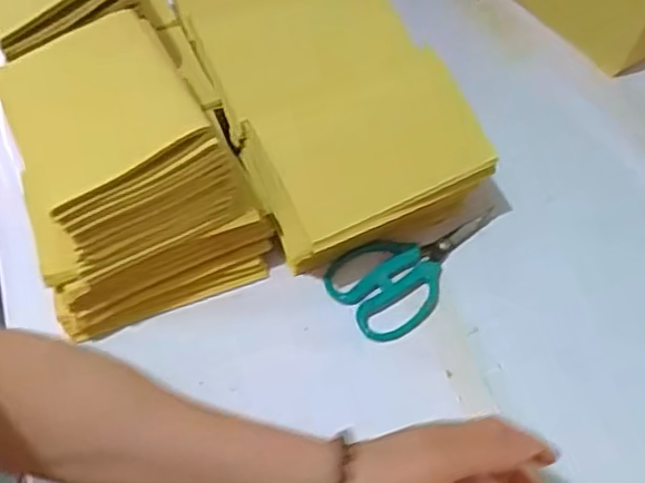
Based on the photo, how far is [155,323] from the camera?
1.819 feet

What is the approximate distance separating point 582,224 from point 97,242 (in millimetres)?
391

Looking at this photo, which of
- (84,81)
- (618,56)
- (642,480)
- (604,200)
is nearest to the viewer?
(642,480)

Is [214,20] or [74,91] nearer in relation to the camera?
[74,91]

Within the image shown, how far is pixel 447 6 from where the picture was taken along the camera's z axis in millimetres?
800

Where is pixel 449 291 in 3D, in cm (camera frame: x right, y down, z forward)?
(10.1, 4.0, 56.7)

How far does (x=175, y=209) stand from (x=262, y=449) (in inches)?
7.59

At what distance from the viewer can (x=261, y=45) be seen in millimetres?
628

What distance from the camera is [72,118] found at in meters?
0.571

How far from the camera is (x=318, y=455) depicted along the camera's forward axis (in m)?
0.364

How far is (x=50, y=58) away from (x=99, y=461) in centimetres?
32.3

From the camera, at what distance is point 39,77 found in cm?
54.2

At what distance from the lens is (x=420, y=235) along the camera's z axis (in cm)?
59.1

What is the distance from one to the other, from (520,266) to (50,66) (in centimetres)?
40.5

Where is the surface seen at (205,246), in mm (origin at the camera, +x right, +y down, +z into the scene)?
(-88, 4, 527)

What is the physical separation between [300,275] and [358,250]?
5.3 cm

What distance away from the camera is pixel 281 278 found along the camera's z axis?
57.7cm

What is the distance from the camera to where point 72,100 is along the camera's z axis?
0.562m

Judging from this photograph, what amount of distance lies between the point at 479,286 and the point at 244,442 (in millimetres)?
278

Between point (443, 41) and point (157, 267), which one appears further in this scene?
point (443, 41)

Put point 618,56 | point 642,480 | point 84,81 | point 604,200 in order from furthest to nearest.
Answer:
point 618,56
point 604,200
point 84,81
point 642,480

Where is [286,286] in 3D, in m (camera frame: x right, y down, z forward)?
(-0.029, 0.037, 0.574)

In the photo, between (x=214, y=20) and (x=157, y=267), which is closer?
(x=157, y=267)
